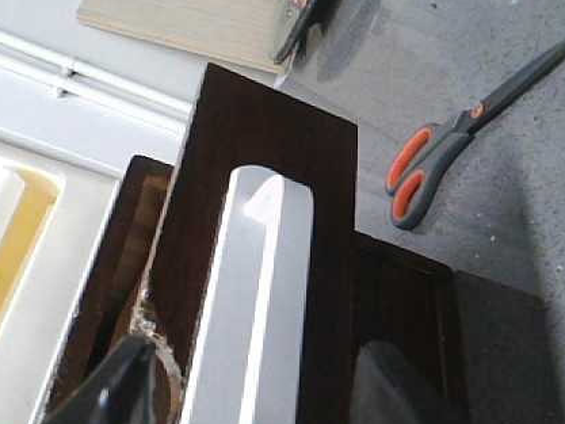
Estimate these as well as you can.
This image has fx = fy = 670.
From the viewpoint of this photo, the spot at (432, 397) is 9.4 cm away.
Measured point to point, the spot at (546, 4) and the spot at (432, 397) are 39.3 cm apart.
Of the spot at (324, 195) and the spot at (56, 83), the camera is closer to the spot at (324, 195).
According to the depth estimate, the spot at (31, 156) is 35.2 cm from the camera.
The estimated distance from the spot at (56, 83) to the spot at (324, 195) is 93.5 cm.
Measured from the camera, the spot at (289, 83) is 113.0 cm away.
